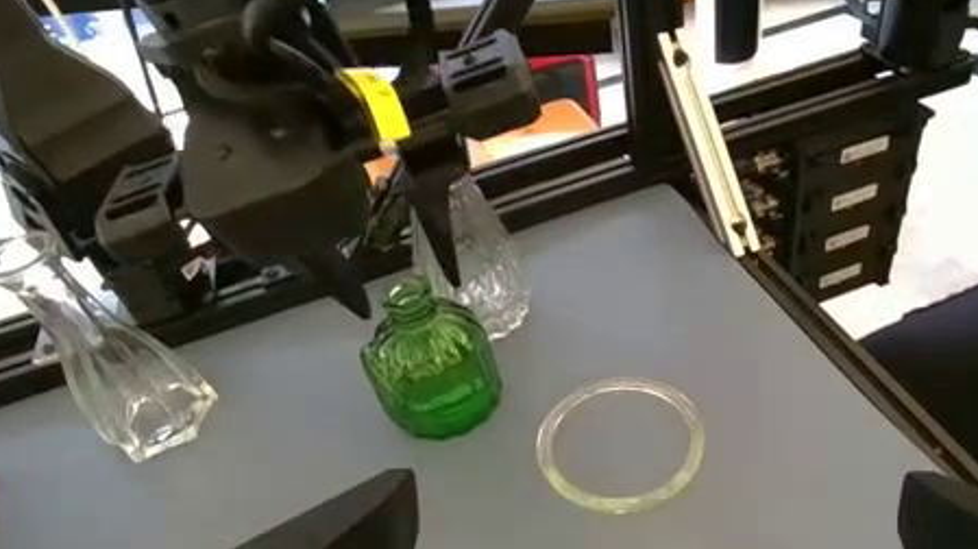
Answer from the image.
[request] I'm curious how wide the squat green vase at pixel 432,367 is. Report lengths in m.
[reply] approximately 0.065m
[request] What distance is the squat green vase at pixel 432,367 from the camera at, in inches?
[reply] approximately 14.3in
